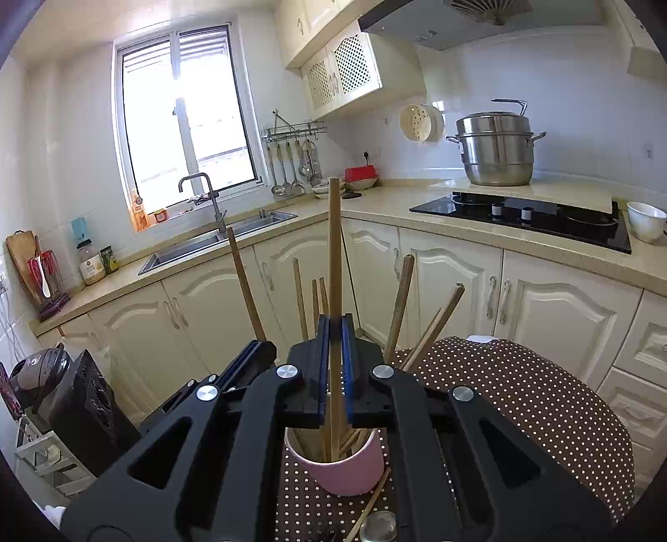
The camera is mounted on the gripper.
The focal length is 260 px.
**Question:** Need to know the nearer one: the spot at pixel column 196, row 340 or the brown polka-dot tablecloth at column 521, row 400.
**Answer:** brown polka-dot tablecloth at column 521, row 400

**Question:** distance camera the black hob at column 521, row 217
I need it in cm.
**Answer:** 54.6

**Question:** Which sits in front relative to the camera, the pink cup at column 346, row 471 or the spot at pixel column 459, row 113?
**Answer:** pink cup at column 346, row 471

**Question:** The black hob at column 521, row 217 from the brown polka-dot tablecloth at column 521, row 400, distance (cm)?
**Answer:** 49.9

